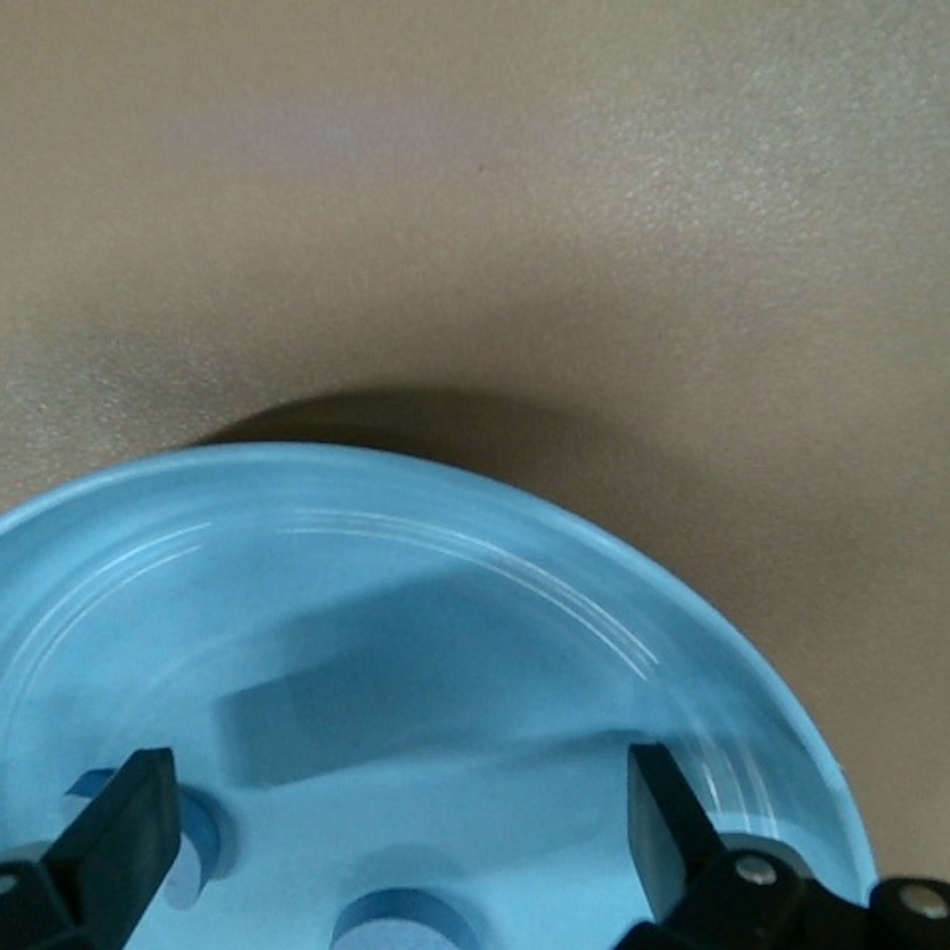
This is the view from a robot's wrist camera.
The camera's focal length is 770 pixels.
For the TCP to reach the blue plate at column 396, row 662, what translation is needed in the TCP frame? Shift 1mm left, 25mm up and 11mm back.
